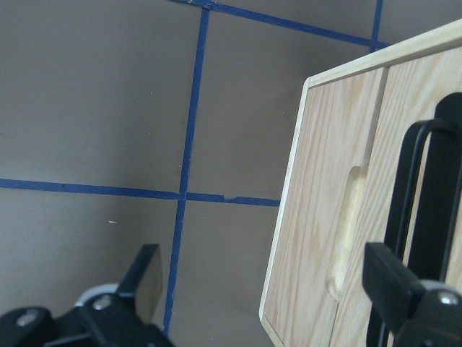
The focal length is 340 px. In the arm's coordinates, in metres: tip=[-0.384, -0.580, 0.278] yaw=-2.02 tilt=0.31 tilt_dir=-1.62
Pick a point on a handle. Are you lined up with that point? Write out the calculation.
Handle: at (419, 217)
Where the gripper would land: (189, 185)
Offset right in the picture ≈ 0.118 m
Offset up in the picture ≈ 0.004 m
Picture right, in the arm's axes = (cos(yaw), sin(yaw)) = (cos(-2.02), sin(-2.02)) = (-0.434, -0.901)
Picture up, in the arm's axes = (-sin(yaw), cos(yaw)) = (0.901, -0.434)
Move = offset right × picture right + offset up × picture up = 0.118 × (-0.434, -0.901) + 0.004 × (0.901, -0.434) = (-0.048, -0.108) m
Goal = tip + move = (-0.384, -0.580) + (-0.048, -0.108) = (-0.432, -0.688) m
Length of the move = √((-0.048)² + (-0.108)²) = 0.118 m
Lined up (within 0.02 m)? 0.118 ≥ 0.02, so no
